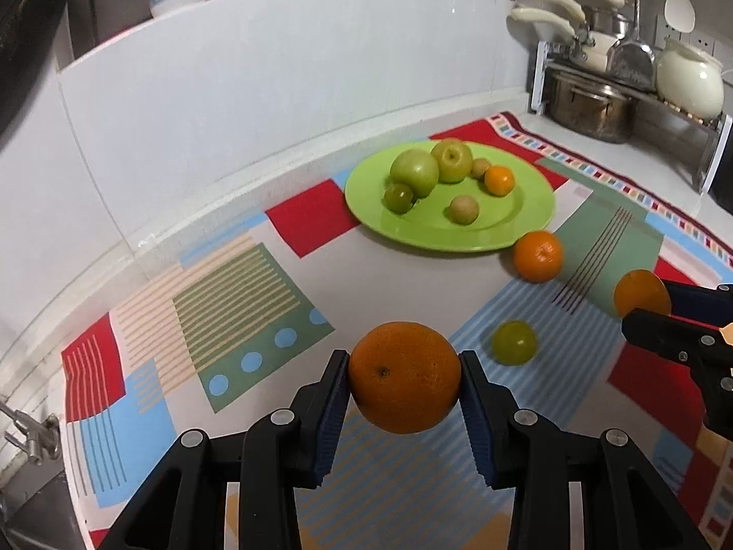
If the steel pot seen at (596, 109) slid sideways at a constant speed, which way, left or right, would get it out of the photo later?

left

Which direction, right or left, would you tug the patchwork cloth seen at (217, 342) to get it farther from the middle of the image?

left

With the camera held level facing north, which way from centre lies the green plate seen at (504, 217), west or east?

east

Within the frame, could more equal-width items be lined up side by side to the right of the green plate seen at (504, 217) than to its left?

no

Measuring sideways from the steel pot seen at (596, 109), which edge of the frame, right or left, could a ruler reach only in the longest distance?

left

